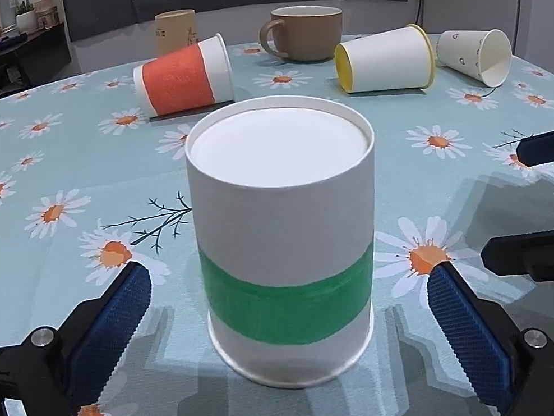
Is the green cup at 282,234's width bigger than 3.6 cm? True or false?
true
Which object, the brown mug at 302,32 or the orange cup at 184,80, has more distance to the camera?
the brown mug
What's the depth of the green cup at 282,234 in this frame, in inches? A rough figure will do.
3 in
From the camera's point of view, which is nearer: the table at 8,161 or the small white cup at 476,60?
the table
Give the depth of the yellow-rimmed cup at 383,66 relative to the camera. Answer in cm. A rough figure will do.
33 cm
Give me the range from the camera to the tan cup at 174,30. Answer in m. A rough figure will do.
0.38 m
